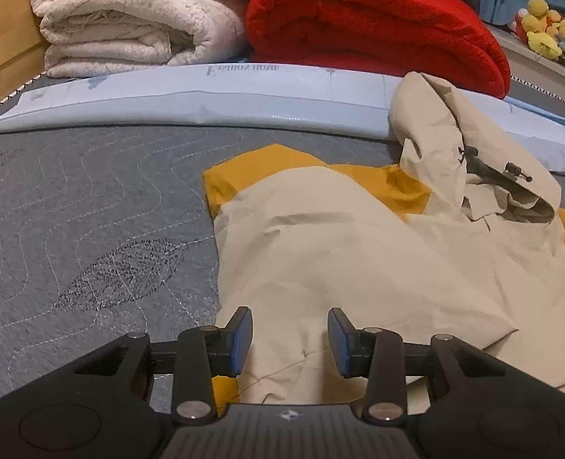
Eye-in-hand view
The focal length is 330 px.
### What's the as-the-crow-flies distance from the long pale blue padded strip @ (213, 96) to the folded white quilt @ (134, 9)?
A: 62.4 centimeters
B: 31.6 centimeters
B

### I'm trying to figure out if the rolled red blanket @ (371, 26) or the grey quilted mattress @ (59, 215) is closer to the camera. Which?
A: the rolled red blanket
B: the grey quilted mattress
B

### Which is further into the scene, the point at (30, 223) or the folded white quilt @ (134, 9)?
A: the folded white quilt @ (134, 9)
B: the point at (30, 223)
A

### What's the distance from my viewpoint to the point at (417, 14)?
A: 173.6 centimeters
B: 89.7 centimeters
C: 46.4 centimeters
C

### Now find how far the rolled red blanket @ (371, 26) is from the grey quilted mattress @ (59, 215).
A: 30.1 centimeters
B: 15.2 centimeters
C: 59.5 centimeters
C

